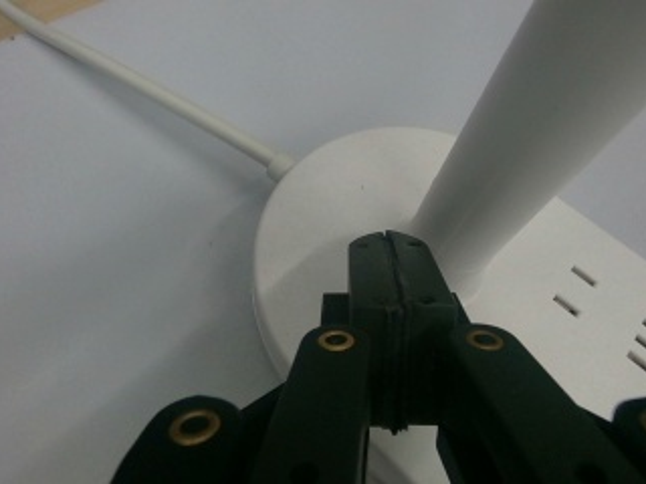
depth excess of the spot at pixel (546, 341) over the spot at pixel (463, 450) - 49 mm
sensor-to-spot at pixel (170, 162) distance - 166 mm
relative depth the spot at pixel (582, 182) wrt the spot at pixel (378, 279) - 99 mm
nearest pick (the spot at pixel (192, 198), the spot at pixel (281, 269)) - the spot at pixel (281, 269)
